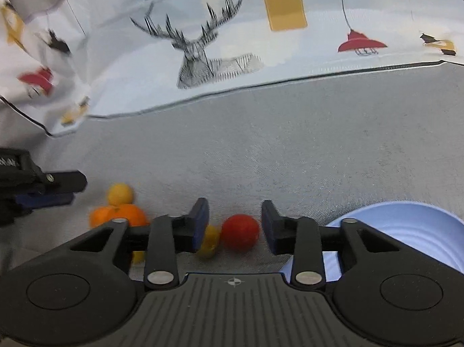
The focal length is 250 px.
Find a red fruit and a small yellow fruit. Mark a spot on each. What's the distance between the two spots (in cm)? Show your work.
Red fruit: at (240, 231), depth ≈ 19.0 cm
Small yellow fruit: at (120, 193), depth ≈ 23.0 cm
Offset in the image plane ≈ 11.9 cm
Depth offset = 23.0 − 19.0 = 4.0 cm
Distance = √(offset in the image plane² + depth offset²) = √(11.9² + 4.0²) = 12.6 cm
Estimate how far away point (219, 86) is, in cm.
32.3
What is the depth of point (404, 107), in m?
0.237
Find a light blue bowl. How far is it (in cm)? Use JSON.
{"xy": [426, 228], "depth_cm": 14.9}
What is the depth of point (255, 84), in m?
0.309
